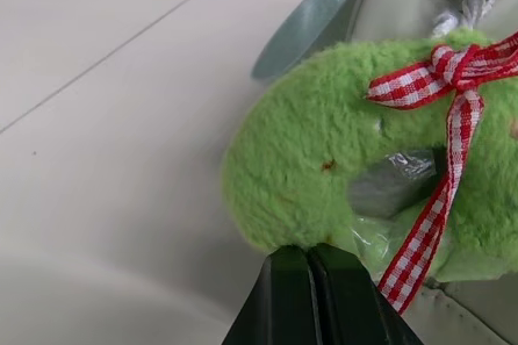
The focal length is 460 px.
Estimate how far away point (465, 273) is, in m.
0.101
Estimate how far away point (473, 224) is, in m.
0.093
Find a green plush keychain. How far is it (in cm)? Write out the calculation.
Location: (331, 120)
Endpoints: (385, 42), (423, 279)
Apparent size = sqrt((423 - 385)**2 + (279 - 42)**2) = 240 px
Real size ~ 4.9 cm
Depth = focal length * real size / apparent size = 460 * 4.9 / 240 = 9.4 cm
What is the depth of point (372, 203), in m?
0.100
